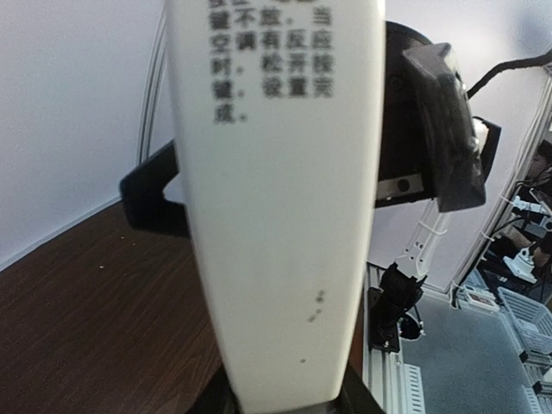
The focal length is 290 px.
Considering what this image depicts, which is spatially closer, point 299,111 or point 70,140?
point 299,111

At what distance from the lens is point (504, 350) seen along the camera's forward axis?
570 millimetres

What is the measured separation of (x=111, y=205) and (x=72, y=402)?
0.551 meters

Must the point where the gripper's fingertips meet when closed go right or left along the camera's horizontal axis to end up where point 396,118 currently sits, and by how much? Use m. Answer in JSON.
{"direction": "right", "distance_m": 0.050}

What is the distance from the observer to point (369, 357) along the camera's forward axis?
19.47 inches

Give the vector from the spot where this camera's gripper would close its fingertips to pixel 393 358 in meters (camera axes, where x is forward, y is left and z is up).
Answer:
(0.408, -0.217, -0.229)

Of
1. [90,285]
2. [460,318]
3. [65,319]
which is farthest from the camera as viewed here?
[460,318]

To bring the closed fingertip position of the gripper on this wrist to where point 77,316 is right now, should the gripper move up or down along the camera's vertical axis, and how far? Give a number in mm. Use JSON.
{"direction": "down", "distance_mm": 114}

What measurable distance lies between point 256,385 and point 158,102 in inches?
34.28

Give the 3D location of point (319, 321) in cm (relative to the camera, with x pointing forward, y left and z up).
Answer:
(5.1, -0.7, -2.0)

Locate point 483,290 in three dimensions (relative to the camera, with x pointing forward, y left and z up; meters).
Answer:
(0.844, -0.712, -0.265)

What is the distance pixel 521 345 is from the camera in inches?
23.68

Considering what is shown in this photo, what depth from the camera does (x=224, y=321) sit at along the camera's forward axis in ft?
0.168

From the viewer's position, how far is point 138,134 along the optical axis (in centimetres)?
77.0

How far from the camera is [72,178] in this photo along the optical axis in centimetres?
56.4

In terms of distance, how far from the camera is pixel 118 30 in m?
0.516

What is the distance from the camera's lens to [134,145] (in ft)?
2.529

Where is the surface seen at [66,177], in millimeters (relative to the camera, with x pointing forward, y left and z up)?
(543, 503, 90)

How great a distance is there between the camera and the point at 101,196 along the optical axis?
0.686m

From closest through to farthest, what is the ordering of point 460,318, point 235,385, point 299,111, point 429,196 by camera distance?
point 299,111, point 235,385, point 429,196, point 460,318

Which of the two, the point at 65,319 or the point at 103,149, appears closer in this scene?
the point at 65,319

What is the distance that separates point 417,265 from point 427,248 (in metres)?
0.037

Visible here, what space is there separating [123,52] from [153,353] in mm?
674

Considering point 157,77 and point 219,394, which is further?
point 157,77

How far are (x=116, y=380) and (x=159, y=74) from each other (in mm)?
762

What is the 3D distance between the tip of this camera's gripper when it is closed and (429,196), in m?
0.096

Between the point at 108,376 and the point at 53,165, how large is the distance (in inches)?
17.95
